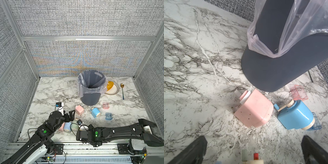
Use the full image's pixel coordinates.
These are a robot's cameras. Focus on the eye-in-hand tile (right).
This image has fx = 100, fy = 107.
Where is the speckled boxy pink sharpener at (x=254, y=108) left-right relative to the gripper fingers, and how far in centimeters? -> 0.4cm right
Is the shiny bright blue sharpener at (x=295, y=115) further left than the gripper is? (yes/no) -> No
What forward advance puts the fingertips level with the shavings at (x=249, y=132) in centimeters? -> 10.8cm
Measured only along the gripper's pointing direction, how far away from the fingertips is the speckled boxy pink sharpener at (x=254, y=108) in centimeters? -> 9.2cm
How far forward along the gripper's axis does the shiny bright blue sharpener at (x=295, y=115) sit relative to the gripper's fingertips in centimeters? -> 13.7cm
